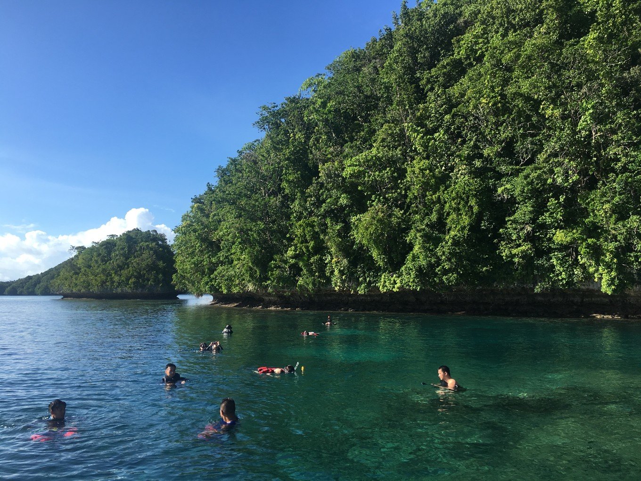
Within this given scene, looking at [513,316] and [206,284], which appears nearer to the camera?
[513,316]

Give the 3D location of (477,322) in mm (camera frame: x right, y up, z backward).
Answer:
(13469, -7007, -32094)

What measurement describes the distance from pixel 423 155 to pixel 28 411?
34.6 meters

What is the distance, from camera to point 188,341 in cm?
2488

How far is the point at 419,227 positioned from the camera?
35.3 meters

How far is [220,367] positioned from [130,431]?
285 inches

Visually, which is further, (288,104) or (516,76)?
(288,104)

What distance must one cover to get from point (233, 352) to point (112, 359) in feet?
20.0

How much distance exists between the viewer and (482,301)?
128 feet

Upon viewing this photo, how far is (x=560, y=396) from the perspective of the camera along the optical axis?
12.1 meters

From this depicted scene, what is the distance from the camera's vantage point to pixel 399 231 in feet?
123

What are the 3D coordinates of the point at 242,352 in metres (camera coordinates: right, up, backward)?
(-4.28, -6.14, -20.53)

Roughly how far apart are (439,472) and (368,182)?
111 ft

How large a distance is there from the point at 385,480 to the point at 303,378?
8152 millimetres

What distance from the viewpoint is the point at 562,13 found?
34.9 metres

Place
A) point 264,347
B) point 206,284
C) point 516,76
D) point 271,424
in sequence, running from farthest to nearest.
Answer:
point 206,284 → point 516,76 → point 264,347 → point 271,424

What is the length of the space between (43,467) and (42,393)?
6789mm

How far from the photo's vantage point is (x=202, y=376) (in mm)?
15539

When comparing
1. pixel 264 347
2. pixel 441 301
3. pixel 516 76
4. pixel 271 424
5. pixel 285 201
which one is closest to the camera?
pixel 271 424

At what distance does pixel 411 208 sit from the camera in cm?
3706

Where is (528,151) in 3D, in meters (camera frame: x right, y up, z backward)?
(18.29, 7.83, -33.00)

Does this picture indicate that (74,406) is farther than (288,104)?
No

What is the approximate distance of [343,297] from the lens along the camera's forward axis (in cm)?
4719
